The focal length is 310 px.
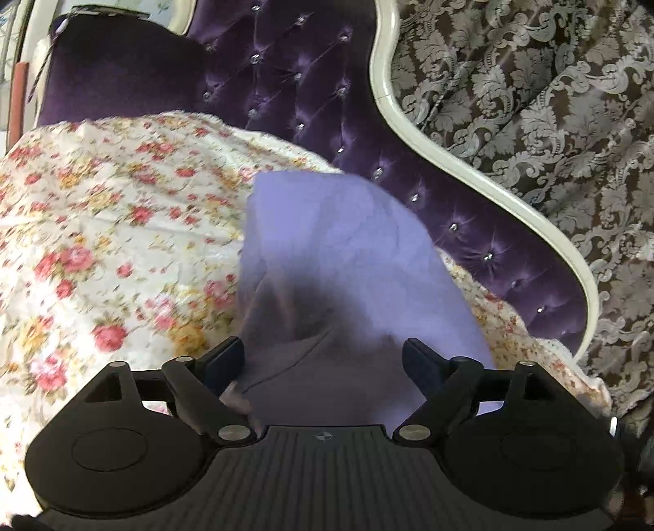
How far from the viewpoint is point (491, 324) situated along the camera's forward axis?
454mm

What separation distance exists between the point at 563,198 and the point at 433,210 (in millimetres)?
311

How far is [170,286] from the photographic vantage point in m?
0.199

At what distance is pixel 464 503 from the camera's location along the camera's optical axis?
0.037 m

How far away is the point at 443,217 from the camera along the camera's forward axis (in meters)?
0.568

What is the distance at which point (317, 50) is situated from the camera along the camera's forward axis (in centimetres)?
50.3

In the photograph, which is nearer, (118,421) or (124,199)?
(118,421)

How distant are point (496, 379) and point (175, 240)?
236mm

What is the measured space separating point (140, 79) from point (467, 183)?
64.2 centimetres

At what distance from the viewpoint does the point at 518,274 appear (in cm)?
53.4

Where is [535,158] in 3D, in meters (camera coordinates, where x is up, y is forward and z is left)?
(0.211, 0.467, -0.408)

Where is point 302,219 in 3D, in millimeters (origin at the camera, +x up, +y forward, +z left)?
(27, 180, 14)

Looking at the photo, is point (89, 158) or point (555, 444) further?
point (89, 158)

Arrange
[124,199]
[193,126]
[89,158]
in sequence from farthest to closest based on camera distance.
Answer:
[193,126] → [89,158] → [124,199]

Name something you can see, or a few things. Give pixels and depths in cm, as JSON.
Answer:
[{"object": "tufted purple headboard", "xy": [328, 94], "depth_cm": 54.9}, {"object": "floral bedspread", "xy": [101, 229], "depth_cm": 19.8}]

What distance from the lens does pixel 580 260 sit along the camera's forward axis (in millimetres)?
497

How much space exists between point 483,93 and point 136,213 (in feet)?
1.960

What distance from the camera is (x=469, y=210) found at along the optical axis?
0.545 meters
